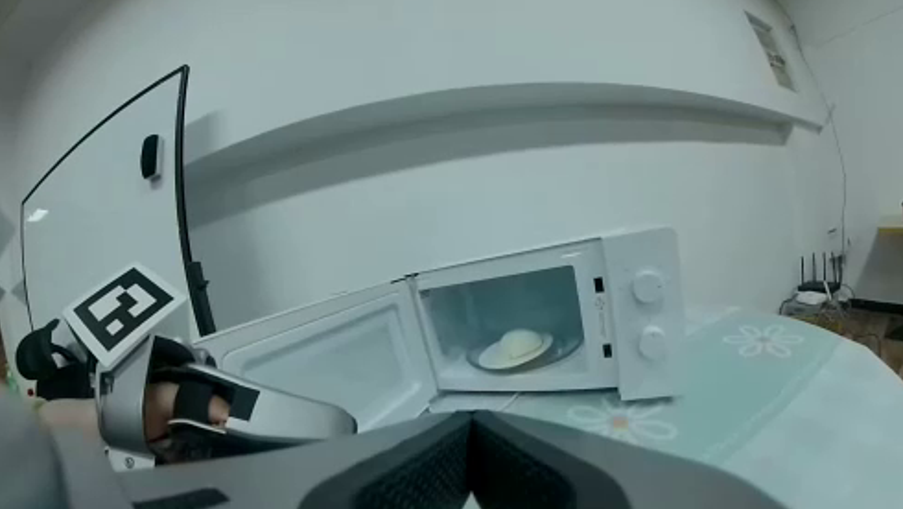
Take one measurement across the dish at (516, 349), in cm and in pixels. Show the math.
Real span: about 14.1 cm
Opposite edges: (480, 366), (545, 333)
Span in the image = sqrt((545 - 480)^2 + (366 - 333)^2) = 73 px
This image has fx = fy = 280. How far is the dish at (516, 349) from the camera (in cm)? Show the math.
Distance = focal length * real span / span in the image = 280 * 14.1 / 73 = 54.1 cm
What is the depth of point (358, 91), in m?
0.68
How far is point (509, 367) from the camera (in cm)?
48.7
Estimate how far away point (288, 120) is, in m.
0.65
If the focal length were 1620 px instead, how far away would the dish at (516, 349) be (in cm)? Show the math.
Distance = focal length * real span / span in the image = 1620 * 14.1 / 73 = 312.9 cm
